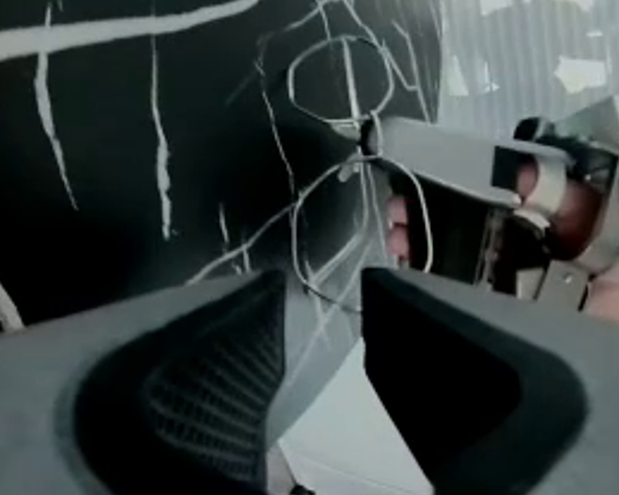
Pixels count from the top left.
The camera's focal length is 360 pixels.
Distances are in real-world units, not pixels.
The direct distance between the spot at pixel 493,199 and the spot at pixel 297,295 works out to 107 mm.
The distance between the lens and the spot at pixel 526,87 is 470 mm.
Looking through the camera, the spot at pixel 235,168 is about 142 mm away.
Measured from the camera, the spot at pixel 354,147 is 226 mm away.
Along the camera's viewing axis, the spot at pixel 1,111 is 70 mm out.
Measured from the camera, the spot at pixel 225,96 is 130 mm away.
